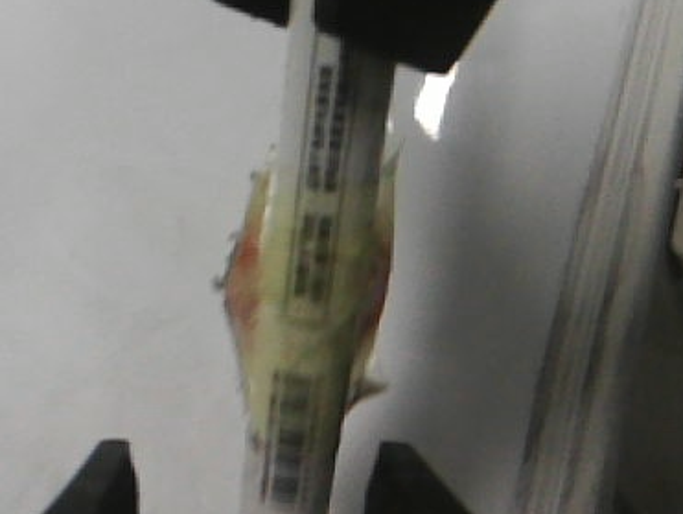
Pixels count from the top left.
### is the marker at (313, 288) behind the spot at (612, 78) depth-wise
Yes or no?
no

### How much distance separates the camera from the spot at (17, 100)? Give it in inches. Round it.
Roughly 8 inches from the viewpoint.

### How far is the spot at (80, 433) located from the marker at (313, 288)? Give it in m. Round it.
Somewhere around 0.09 metres.

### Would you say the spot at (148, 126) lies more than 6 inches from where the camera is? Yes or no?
yes

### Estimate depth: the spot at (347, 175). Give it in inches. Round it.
Depth: 5 inches.

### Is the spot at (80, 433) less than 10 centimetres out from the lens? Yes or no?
no

